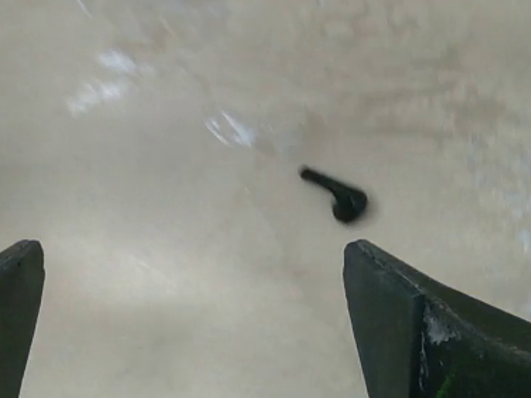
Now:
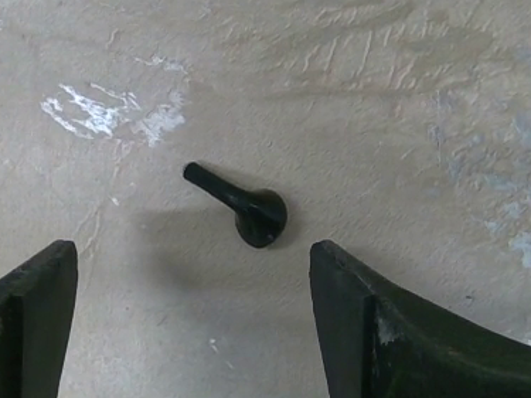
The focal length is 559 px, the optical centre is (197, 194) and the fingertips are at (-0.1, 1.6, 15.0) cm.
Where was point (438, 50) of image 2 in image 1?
[470, 110]
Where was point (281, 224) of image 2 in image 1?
[360, 211]
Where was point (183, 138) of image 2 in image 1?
[300, 151]
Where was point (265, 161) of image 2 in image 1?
[354, 170]
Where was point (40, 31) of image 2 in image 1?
[212, 79]
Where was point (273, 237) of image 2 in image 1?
[358, 214]
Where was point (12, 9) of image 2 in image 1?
[195, 63]
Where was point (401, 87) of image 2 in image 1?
[446, 131]
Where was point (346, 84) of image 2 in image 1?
[410, 126]
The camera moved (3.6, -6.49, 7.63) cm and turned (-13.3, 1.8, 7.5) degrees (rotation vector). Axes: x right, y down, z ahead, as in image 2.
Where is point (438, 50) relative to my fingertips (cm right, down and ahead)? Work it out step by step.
Match in image 1: (470, 110)
Lens distortion: small
Without the rotation = (470, 110) rotated by (13.3, -1.8, -7.5) degrees = (445, -64)
Disparity in y = -64 - 50 = -114 px
Pixels from centre = -64 - 194 = -258 px
Depth = (focal length × move down - pixels from centre × move ahead) / disparity = (559 × (-6.49) - (-258) × 7.63) / (-114) = (-3627.91 - (-1968.54)) / (-114) = -1659.37 / (-114) = 14.6 cm
Right of the camera = (x - centre x) × depth / focal length = (438 - 197) × 14.6 / 559 = 6.3 cm
Down from the camera = (y - centre y) × depth / focal length = (50 - 194) × 14.6 / 559 = -3.8 cm
Offset = (right, down, depth) - fingertips = (6.3, -3.8, 14.6) - (-0.1, 1.6, 15.0) = (6.4, -5.4, -0.4) cm
Between the fingers? no
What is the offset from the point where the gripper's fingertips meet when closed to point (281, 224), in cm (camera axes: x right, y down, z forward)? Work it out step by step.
Match in image 1: (360, 211)
Lens distortion: small
Without the rotation = (360, 211) rotated by (13.3, -1.8, -7.5) degrees = (337, 60)
Disparity in y = 60 - 224 = -164 px
Pixels from centre = 60 - 194 = -134 px
Depth = (focal length × move down - pixels from centre × move ahead) / disparity = (559 × (-6.49) - (-134) × 7.63) / (-164) = (-3627.91 - (-1022.42)) / (-164) = -2605.49 / (-164) = 15.9 cm
Right of the camera = (x - centre x) × depth / focal length = (281 - 197) × 15.9 / 559 = 2.4 cm
Down from the camera = (y - centre y) × depth / focal length = (224 - 194) × 15.9 / 559 = 0.9 cm
Offset = (right, down, depth) - fingertips = (2.4, 0.9, 15.9) - (-0.1, 1.6, 15.0) = (2.5, -0.7, 0.9) cm
Between the fingers? maybe
